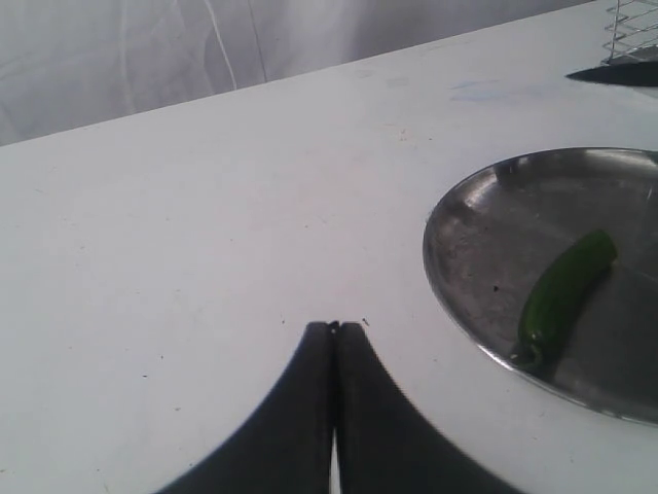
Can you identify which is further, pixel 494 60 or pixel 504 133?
pixel 494 60

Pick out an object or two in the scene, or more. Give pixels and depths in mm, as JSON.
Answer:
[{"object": "plate", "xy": [483, 215], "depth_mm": 389}]

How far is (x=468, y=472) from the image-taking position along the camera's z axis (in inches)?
2.49

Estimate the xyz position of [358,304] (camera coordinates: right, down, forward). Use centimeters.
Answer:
(2.1, 5.3, 33.8)

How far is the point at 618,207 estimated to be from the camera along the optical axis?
372 mm

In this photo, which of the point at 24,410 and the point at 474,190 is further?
the point at 474,190

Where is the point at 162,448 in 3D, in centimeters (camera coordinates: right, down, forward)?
(-8.7, 11.9, 27.1)

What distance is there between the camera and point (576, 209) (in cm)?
37.7

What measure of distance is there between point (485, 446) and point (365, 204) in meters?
0.233

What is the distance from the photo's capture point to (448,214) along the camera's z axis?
0.389 m

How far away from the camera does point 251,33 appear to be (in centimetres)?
74.2

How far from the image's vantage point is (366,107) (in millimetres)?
621

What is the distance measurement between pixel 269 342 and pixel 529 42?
0.627 metres

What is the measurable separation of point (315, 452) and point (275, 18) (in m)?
0.751

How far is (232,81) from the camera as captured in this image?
775 millimetres

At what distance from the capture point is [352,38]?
2.576 feet

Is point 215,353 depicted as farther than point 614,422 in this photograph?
Yes

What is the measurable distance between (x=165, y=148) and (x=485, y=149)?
1.192 feet
